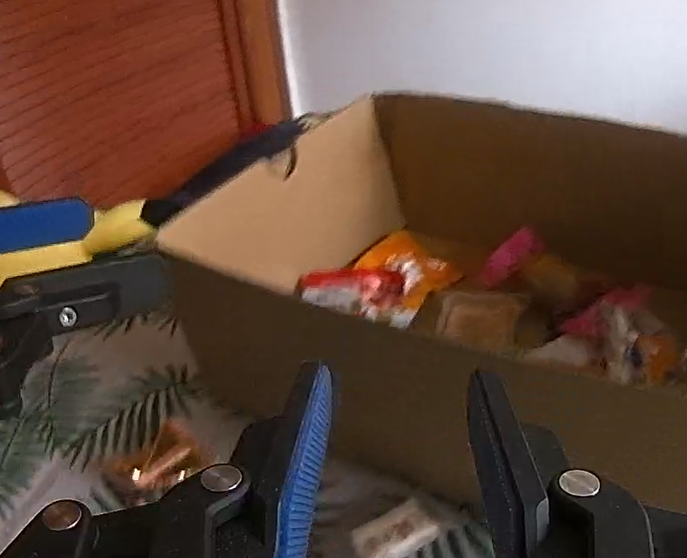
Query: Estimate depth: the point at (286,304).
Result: 219 millimetres
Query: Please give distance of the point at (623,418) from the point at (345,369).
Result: 114 millimetres
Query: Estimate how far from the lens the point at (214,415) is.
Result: 325 millimetres
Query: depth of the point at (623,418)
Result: 160 millimetres
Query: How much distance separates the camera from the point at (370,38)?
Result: 2085 millimetres
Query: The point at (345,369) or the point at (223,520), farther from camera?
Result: the point at (345,369)
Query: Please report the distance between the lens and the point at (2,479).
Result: 286 millimetres
